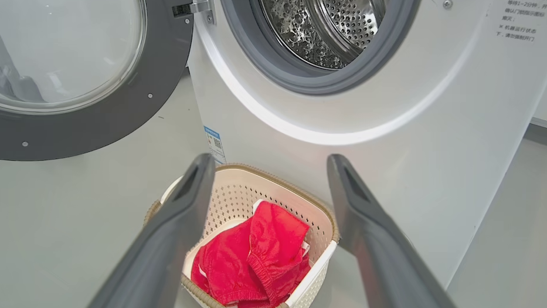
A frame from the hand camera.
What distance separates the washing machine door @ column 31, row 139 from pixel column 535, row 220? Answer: 88.1 cm
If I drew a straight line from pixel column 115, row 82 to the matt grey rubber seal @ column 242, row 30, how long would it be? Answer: 20.9 cm
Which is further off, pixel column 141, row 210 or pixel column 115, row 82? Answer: pixel column 141, row 210
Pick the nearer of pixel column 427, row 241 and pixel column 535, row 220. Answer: pixel column 427, row 241
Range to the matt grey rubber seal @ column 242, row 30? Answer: 45.0 cm
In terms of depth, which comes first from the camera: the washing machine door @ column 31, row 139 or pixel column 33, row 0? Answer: pixel column 33, row 0
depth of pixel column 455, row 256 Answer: 38.5 cm
